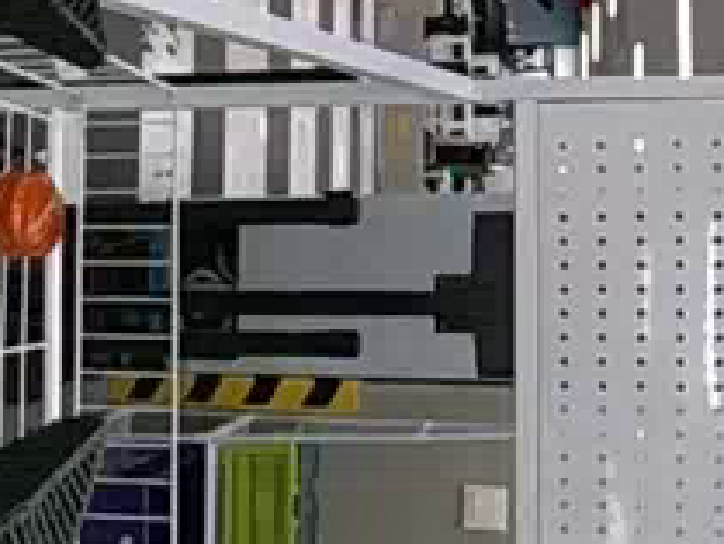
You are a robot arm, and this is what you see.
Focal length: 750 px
Tell me how much more distant the point at (313, 278) is than the point at (545, 497). [meters]
1.79 metres
Find out if the point at (247, 251) is farther than 5.1 metres from the camera
Write 1 for yes and 0 for no.
0
Estimate how far from the lens the point at (389, 427) is. [meters]
2.22 metres
how far is it the point at (545, 497) to the point at (247, 251)
[meters]
1.92 metres
